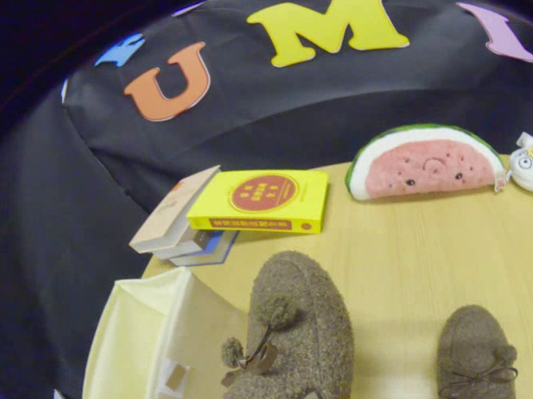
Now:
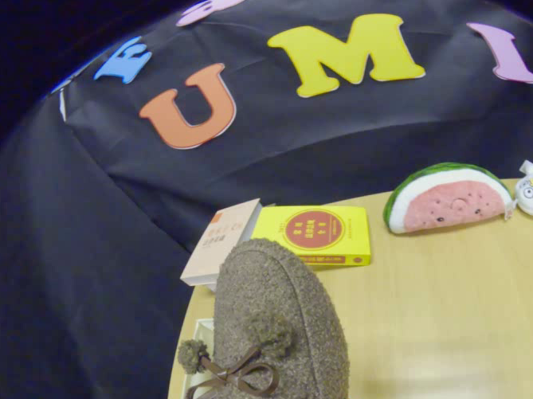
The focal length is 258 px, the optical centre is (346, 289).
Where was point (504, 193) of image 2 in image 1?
[494, 159]
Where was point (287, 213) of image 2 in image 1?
[240, 178]
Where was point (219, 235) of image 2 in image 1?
[172, 201]
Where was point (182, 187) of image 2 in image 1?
[156, 159]
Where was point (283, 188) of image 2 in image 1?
[250, 156]
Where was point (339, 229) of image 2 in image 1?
[291, 193]
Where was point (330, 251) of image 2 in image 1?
[274, 214]
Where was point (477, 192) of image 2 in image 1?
[458, 153]
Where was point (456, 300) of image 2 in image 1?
[420, 280]
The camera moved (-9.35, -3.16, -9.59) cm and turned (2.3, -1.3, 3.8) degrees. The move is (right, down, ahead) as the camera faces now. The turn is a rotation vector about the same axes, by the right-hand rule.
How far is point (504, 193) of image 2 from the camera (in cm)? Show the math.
Same point in image 1: (494, 159)
Lens distortion: too large to triangulate
Estimated depth: about 45.8 cm
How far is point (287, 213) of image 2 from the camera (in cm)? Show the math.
Same point in image 1: (240, 178)
Lens distortion: too large to triangulate
Estimated depth: about 58.7 cm
